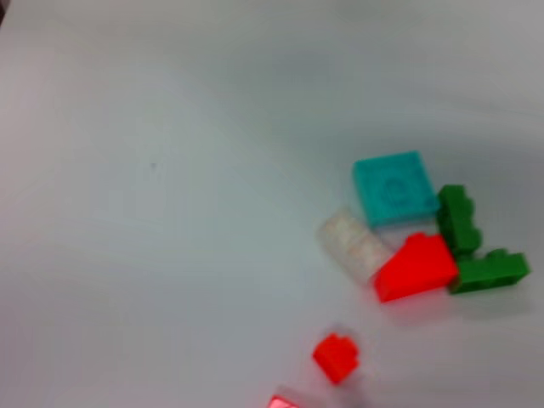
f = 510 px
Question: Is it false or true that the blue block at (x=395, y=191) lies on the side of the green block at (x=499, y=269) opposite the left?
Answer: false

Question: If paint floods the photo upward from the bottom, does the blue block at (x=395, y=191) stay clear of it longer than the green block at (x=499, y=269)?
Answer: yes

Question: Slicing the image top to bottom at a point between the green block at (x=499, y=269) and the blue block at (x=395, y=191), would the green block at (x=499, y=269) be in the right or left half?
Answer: right

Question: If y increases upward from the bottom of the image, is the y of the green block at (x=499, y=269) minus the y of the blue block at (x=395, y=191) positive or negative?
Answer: negative

